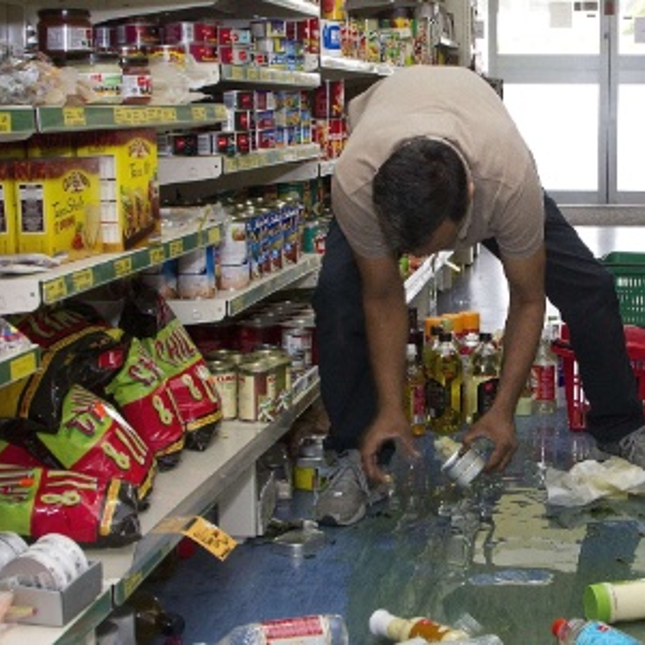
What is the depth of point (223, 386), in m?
4.422
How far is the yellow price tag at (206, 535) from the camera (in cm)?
334.2
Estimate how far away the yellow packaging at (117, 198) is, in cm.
363.3
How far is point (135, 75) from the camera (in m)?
3.682
